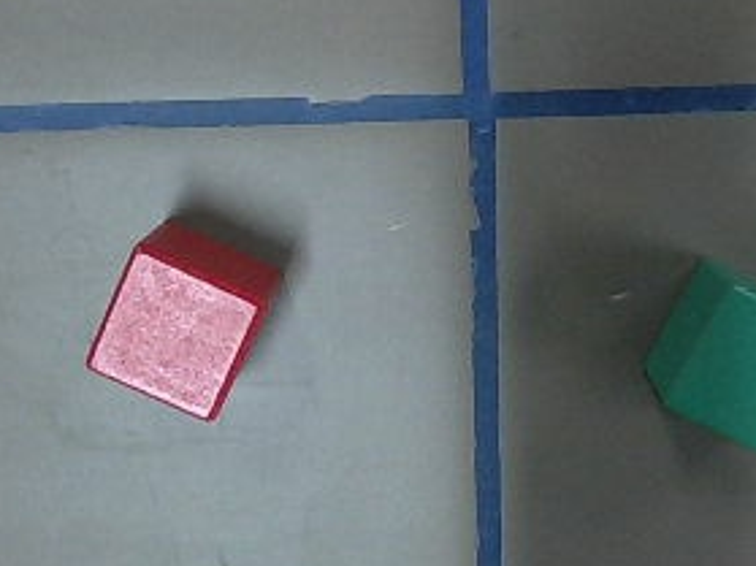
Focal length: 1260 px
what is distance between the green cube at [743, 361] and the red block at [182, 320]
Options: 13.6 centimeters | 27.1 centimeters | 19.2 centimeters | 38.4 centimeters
19.2 centimeters
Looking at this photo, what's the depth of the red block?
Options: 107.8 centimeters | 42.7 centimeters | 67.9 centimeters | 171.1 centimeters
42.7 centimeters
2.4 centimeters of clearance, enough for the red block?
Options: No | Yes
No
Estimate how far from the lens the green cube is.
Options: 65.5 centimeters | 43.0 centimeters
43.0 centimeters
